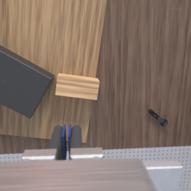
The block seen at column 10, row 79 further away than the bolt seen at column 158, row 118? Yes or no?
No.
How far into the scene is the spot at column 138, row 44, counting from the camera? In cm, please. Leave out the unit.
26.5
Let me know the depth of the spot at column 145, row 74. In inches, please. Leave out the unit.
10.9
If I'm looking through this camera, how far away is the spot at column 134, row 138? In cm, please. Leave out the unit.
29.8
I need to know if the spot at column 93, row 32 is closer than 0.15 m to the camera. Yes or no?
No.
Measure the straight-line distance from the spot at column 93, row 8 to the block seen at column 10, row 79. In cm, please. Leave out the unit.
12.8
